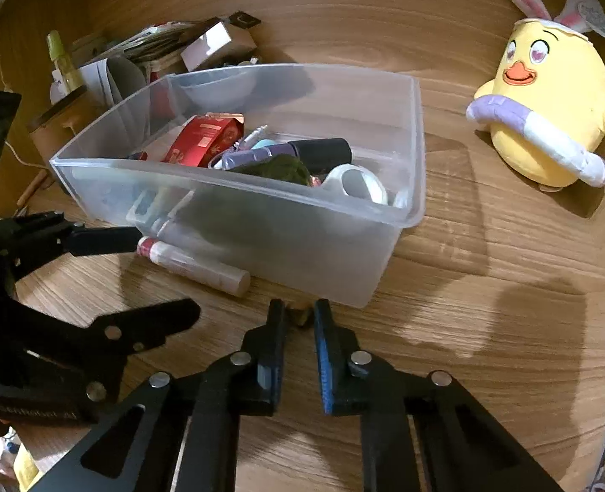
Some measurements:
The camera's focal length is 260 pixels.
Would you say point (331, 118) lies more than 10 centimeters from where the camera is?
Yes.
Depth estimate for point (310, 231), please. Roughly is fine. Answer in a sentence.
Point (310, 231) is at a depth of 9 centimeters.
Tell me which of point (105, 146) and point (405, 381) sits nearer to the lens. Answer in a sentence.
Between point (105, 146) and point (405, 381), the one more in the foreground is point (405, 381).
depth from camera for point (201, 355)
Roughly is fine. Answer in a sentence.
Relative to the camera, point (201, 355) sits at a depth of 12 centimeters.
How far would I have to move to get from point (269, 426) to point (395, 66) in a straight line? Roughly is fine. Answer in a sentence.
In the real scene, point (269, 426) and point (395, 66) are separated by 37 centimeters, point to point.
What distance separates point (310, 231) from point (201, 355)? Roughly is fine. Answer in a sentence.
The distance from point (310, 231) to point (201, 355) is 9 centimeters.
